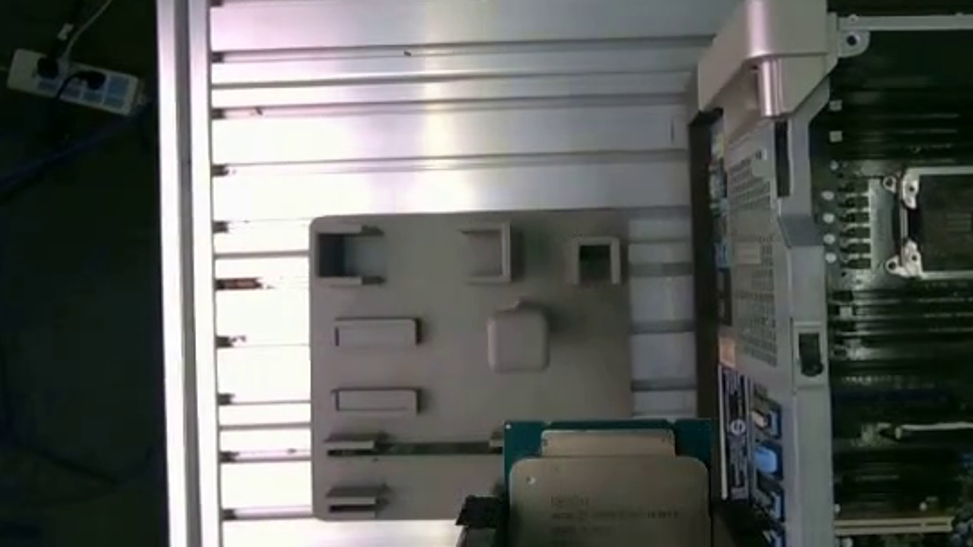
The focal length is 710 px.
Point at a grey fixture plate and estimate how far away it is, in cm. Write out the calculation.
Location: (473, 354)
Endpoints: (311, 369), (628, 363)
Span in the image = √((628 - 311)² + (369 - 363)²) = 317 px
Physical span ≈ 21.6 cm
Distance = focal length · physical span / span in the image = 710 · 21.6 / 317 = 48.4 cm
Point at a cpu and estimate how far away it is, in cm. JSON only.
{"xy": [605, 544], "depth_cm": 14.5}
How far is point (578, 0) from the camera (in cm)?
49.7
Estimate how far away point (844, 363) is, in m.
0.472
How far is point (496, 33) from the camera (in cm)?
49.6
